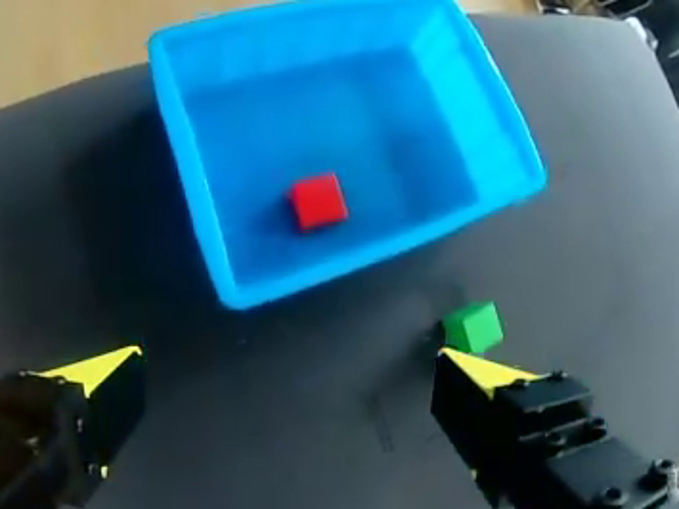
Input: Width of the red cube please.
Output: 1.4 in
